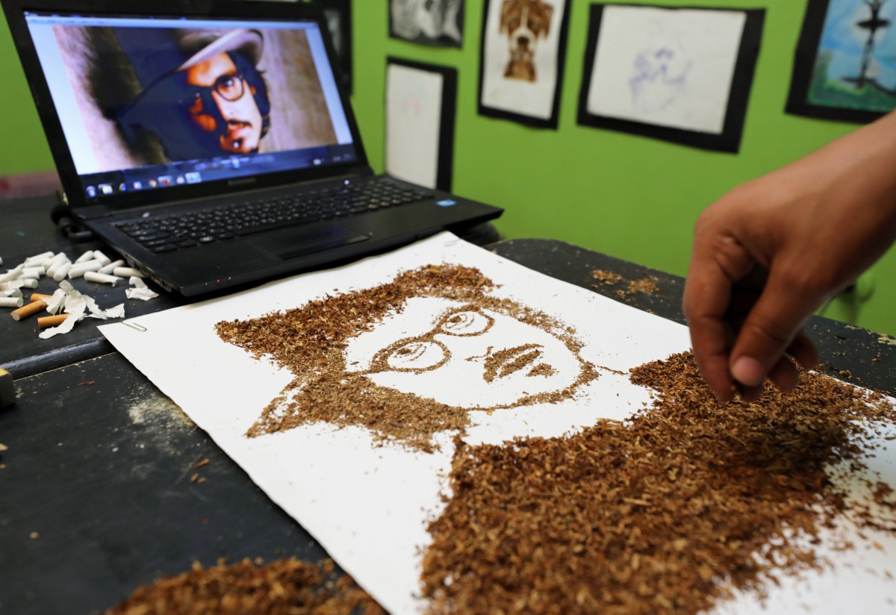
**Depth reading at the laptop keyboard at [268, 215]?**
Maybe 77.7cm.

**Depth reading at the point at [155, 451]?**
Maybe 50.5cm.

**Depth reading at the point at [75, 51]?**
Maybe 74.2cm.

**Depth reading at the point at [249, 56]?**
Maybe 85.3cm.

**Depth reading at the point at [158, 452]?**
Maybe 50.5cm.

